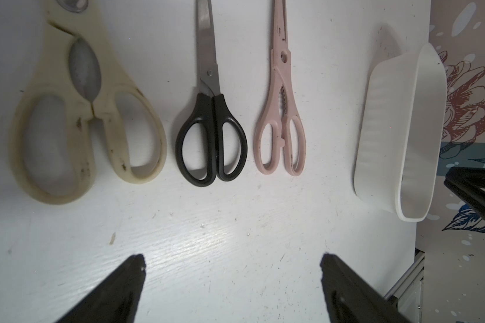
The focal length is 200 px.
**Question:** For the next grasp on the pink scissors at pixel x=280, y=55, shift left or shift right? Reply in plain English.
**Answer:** Pretty sure it's right.

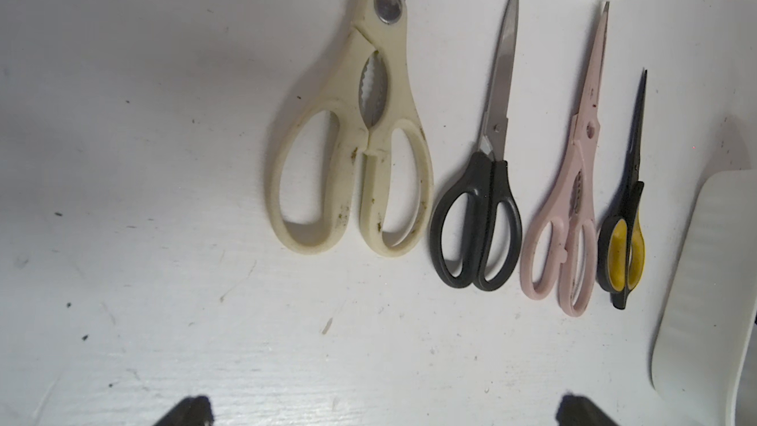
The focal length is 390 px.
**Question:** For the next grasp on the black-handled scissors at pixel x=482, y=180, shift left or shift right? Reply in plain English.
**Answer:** Pretty sure it's right.

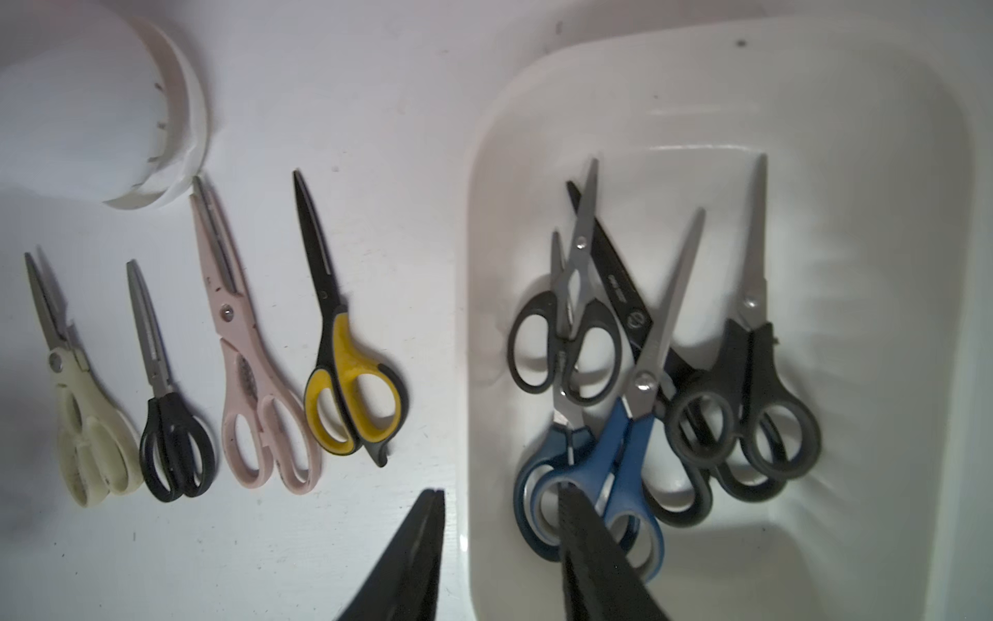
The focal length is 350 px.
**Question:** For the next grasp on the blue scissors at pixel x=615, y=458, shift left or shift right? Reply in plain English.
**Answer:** Pretty sure it's right.

